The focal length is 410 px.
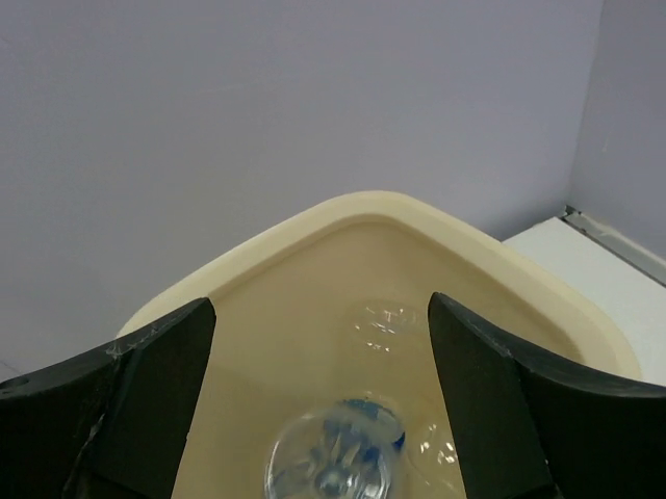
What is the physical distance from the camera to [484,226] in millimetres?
604

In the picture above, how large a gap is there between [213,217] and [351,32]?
0.225 meters

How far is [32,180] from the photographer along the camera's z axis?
34.6 centimetres

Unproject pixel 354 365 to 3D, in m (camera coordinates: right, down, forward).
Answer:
(0.016, 0.091, 0.330)

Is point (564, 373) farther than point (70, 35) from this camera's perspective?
No

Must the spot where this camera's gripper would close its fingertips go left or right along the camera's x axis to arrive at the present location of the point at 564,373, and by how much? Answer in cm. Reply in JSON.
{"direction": "right", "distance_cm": 4.8}

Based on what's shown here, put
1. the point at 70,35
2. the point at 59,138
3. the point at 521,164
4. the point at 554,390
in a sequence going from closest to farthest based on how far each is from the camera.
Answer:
the point at 554,390
the point at 70,35
the point at 59,138
the point at 521,164

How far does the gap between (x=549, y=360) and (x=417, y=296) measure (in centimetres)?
20.4

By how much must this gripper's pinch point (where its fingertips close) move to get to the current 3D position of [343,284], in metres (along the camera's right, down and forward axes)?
(0.012, 0.004, 0.156)

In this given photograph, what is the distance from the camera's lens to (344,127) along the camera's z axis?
1.406ft

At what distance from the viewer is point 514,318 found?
0.694 ft

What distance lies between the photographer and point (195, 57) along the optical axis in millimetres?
340

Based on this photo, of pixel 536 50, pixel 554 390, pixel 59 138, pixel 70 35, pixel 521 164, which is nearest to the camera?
pixel 554 390

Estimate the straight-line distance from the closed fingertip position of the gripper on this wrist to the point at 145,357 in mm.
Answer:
66

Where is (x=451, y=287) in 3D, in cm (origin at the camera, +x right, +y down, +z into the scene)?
(7.3, 2.2, 25.8)

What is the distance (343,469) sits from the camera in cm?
30.2

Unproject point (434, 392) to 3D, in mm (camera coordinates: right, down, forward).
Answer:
(75, 105, 308)

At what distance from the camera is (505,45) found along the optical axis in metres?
0.445

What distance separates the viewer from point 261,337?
11.37 inches

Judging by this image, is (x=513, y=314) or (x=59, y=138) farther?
(x=59, y=138)

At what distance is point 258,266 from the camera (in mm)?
267

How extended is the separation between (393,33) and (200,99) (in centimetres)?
19.3

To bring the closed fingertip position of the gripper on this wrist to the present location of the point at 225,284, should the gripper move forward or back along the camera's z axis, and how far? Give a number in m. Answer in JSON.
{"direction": "forward", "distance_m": 0.110}

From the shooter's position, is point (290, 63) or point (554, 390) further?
point (290, 63)

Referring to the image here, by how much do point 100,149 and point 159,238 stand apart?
10.4 centimetres

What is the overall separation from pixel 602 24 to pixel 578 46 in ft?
0.101

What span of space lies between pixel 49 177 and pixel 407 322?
32.3cm
